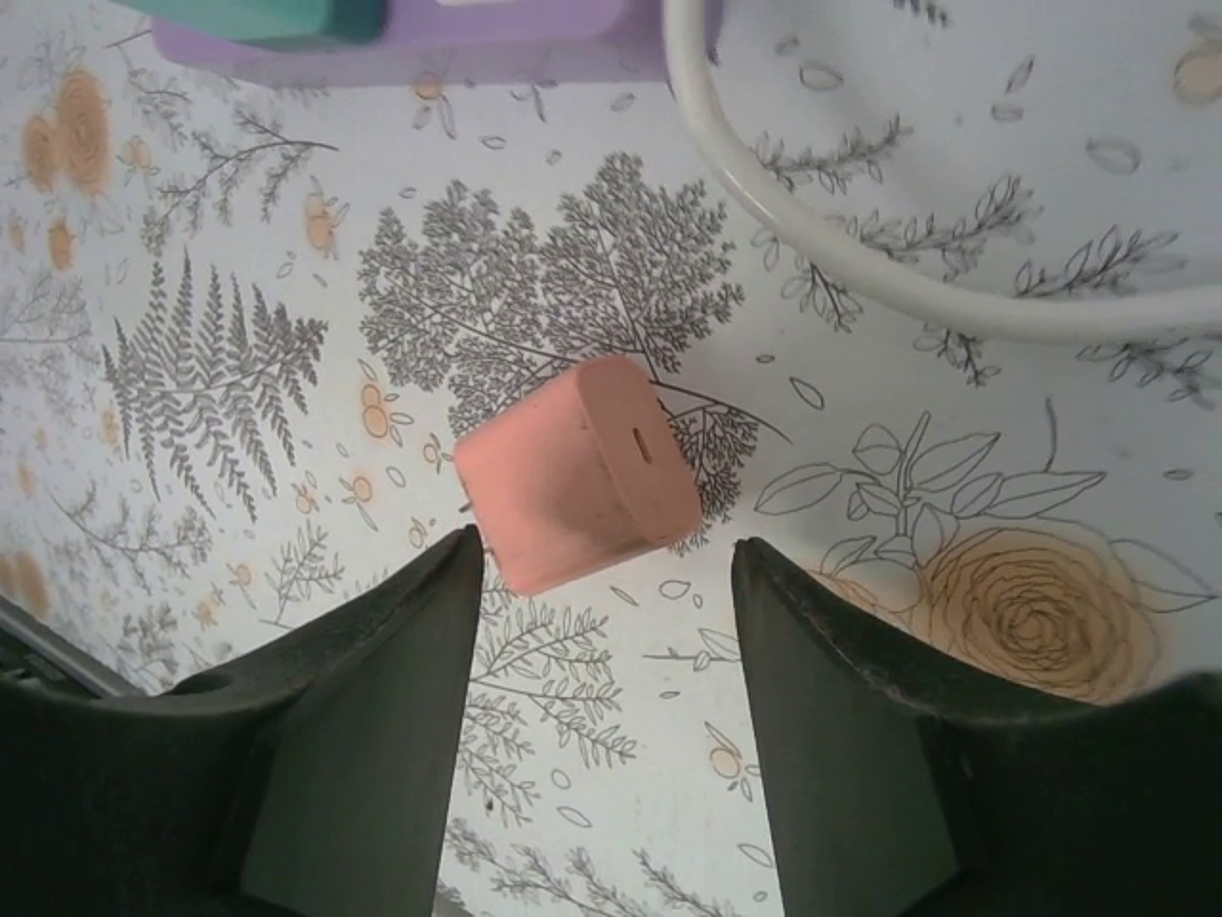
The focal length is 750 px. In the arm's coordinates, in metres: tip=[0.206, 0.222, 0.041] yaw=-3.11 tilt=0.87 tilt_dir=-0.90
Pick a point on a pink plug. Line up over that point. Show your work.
Pink plug: pixel (579, 486)
Where the gripper would land: (618, 546)
Error right in the picture ≈ -0.009 m
Error up in the picture ≈ 0.011 m
Picture right, in the arm's axes = (cos(yaw), sin(yaw)) = (cos(-3.11), sin(-3.11)) = (-1.000, -0.032)
Picture up, in the arm's axes = (-sin(yaw), cos(yaw)) = (0.032, -1.000)
Move = error right · picture right + error up · picture up = -0.009 · (-1.000, -0.032) + 0.011 · (0.032, -1.000) = (0.009, -0.011) m
Target = tip + move = (0.206, 0.222) + (0.009, -0.011) = (0.215, 0.211) m
Distance to move = √(0.009² + (-0.011)²) = 0.014 m
Lined up already (within 0.02 m)? 0.014 < 0.02, so yes
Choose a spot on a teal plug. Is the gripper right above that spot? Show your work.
Teal plug: pixel (350, 27)
Where the gripper would land: (618, 546)
Error right in the picture ≈ -0.055 m
Error up in the picture ≈ 0.103 m
Picture right, in the arm's axes = (cos(yaw), sin(yaw)) = (cos(-3.11), sin(-3.11)) = (-1.000, -0.032)
Picture up, in the arm's axes = (-sin(yaw), cos(yaw)) = (0.032, -1.000)
Move = error right · picture right + error up · picture up = -0.055 · (-1.000, -0.032) + 0.103 · (0.032, -1.000) = (0.058, -0.101) m
Target = tip + move = (0.206, 0.222) + (0.058, -0.101) = (0.264, 0.121) m
Distance to move = √(0.058² + (-0.101)²) = 0.116 m
Lined up (within 0.02 m)? 0.116 ≥ 0.02, so no
